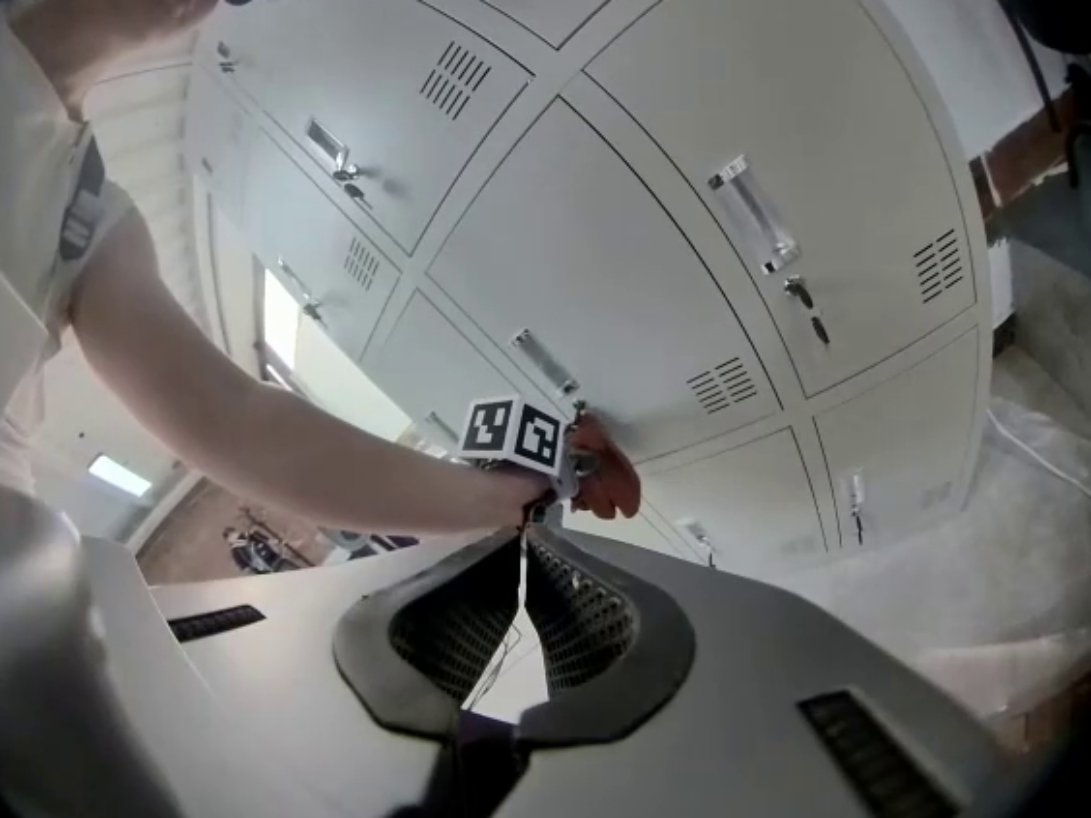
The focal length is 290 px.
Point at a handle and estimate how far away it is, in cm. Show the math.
Location: (523, 339)
Opposite edges: (518, 335), (572, 393)
Span in pixels = sqrt((572 - 518)**2 + (393 - 335)**2) = 79 px
Real span ~ 10.6 cm
Depth = focal length * real span / span in pixels = 290 * 10.6 / 79 = 38.9 cm
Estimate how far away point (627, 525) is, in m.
0.53
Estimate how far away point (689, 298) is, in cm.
25.8
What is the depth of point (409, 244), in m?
0.35
